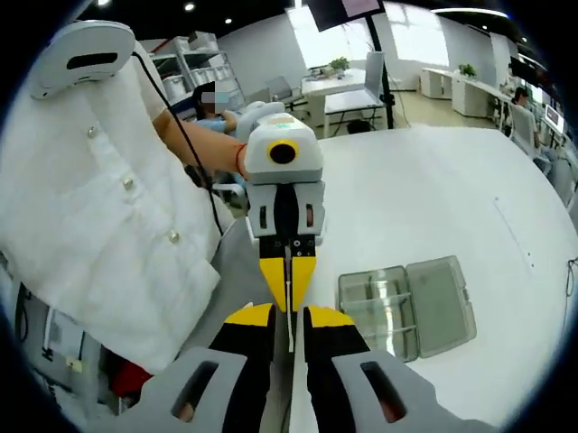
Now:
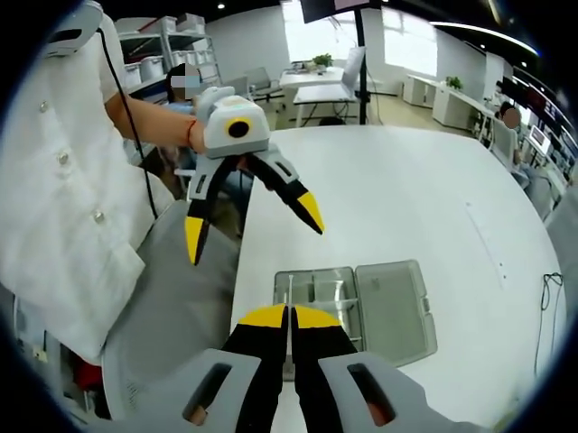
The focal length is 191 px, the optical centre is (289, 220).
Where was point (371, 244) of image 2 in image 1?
[415, 244]
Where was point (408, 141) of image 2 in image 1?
[436, 141]
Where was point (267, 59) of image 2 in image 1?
[284, 68]
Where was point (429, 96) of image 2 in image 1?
[446, 87]
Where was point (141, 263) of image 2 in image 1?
[217, 277]
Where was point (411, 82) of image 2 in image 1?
[426, 75]
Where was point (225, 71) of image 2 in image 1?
[245, 84]
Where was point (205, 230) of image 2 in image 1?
moved
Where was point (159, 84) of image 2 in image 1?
[184, 102]
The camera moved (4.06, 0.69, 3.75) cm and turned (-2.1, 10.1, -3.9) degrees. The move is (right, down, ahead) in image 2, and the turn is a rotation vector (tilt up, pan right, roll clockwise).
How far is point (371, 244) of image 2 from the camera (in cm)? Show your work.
Same point in image 1: (415, 244)
Lens distortion: too large to triangulate
Depth by eye ≈ 33.2 cm
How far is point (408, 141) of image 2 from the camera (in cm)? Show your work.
Same point in image 1: (436, 141)
Lens distortion: too large to triangulate
Depth by eye ≈ 57.3 cm
